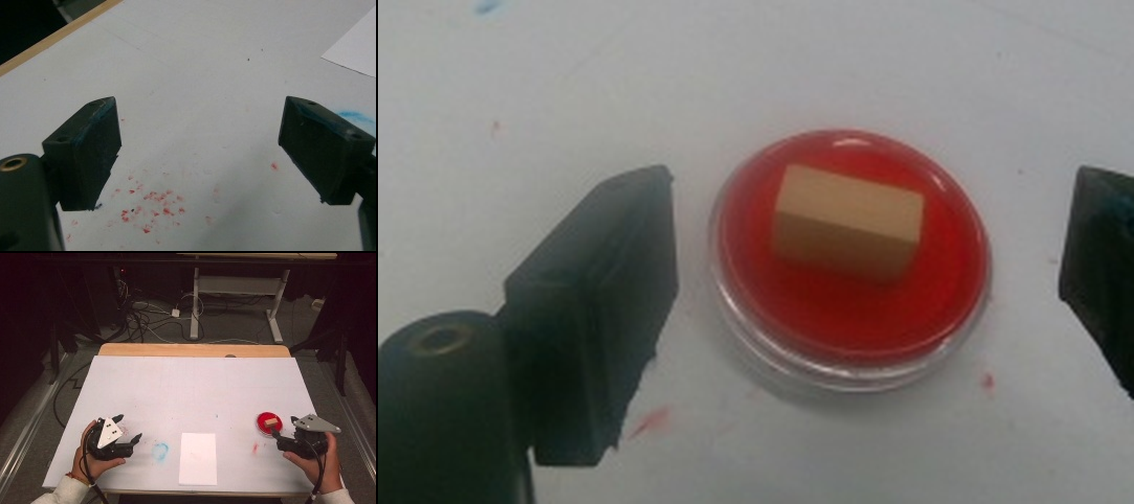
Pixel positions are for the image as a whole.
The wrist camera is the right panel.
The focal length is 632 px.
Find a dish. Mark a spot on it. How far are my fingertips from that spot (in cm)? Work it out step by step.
Where the fingertips would meet: at (869, 227), depth ≈ 11.2 cm
Dish: at (845, 314), depth ≈ 16.0 cm
Ahead = object depth - fingertip depth = 16.0 - 11.2 = 4.8 cm
Right of the fingertips ≈ -0.2 cm
Down from the fingertips ≈ 2.5 cm
Distance = √(ahead² + right² + down²) = √(4.8² + (-0.2)² + 2.5²) = 5.4 cm
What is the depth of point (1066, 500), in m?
0.16
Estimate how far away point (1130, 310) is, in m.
0.08
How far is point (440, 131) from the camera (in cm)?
19.3
